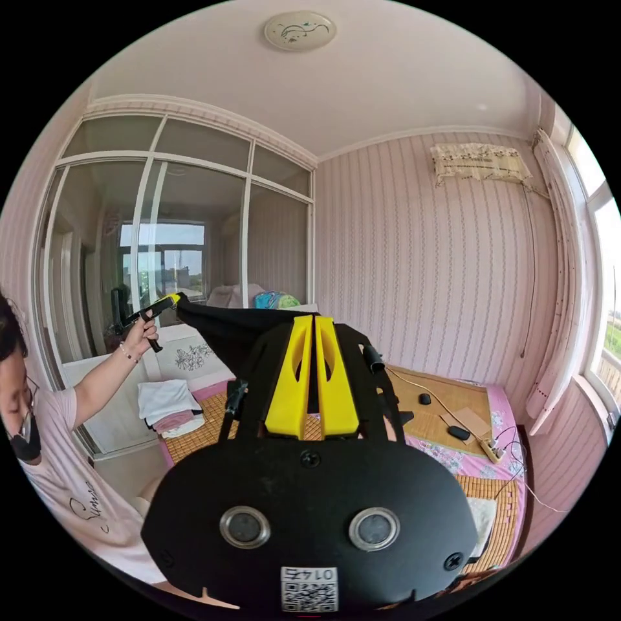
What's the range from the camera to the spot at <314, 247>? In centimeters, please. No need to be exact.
Somewhere near 219 cm.
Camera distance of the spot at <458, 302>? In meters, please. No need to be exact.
Roughly 1.27 m from the viewpoint.
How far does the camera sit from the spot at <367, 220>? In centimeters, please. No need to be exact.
170 cm, roughly.
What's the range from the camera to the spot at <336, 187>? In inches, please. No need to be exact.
Around 73 in.
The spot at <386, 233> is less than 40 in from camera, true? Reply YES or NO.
NO
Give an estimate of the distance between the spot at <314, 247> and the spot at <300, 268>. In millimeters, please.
Looks like 322 mm.
